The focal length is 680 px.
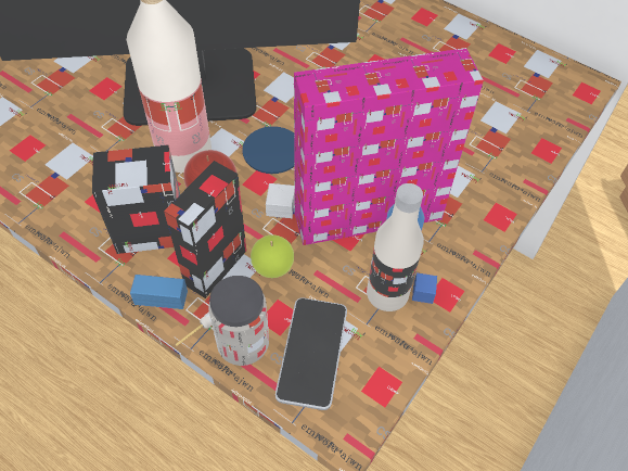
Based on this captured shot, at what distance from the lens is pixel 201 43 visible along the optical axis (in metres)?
1.103

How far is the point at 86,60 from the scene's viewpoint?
3.985 ft

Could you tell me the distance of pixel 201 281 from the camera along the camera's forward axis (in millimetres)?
916

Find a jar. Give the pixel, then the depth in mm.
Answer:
(239, 319), 799 mm

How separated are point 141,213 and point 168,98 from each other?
0.164 metres

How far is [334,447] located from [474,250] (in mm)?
359

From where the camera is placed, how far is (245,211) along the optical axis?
1.040 m

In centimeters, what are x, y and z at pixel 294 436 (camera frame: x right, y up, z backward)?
(-2.4, -24.9, -85.3)

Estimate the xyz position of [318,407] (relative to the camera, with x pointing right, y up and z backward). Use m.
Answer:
(0.006, -0.216, -0.865)

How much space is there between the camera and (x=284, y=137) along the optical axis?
44.05 inches

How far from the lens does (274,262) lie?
934 mm

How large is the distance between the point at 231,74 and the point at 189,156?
0.216 m

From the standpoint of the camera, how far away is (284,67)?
121.6 centimetres

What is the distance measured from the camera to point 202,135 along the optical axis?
1.039 meters

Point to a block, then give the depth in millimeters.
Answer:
(158, 291), 921 millimeters

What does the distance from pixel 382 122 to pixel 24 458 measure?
108.1cm

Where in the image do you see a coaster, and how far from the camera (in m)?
[269,150], 1.103 m

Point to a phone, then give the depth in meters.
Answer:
(311, 354), 0.904 meters
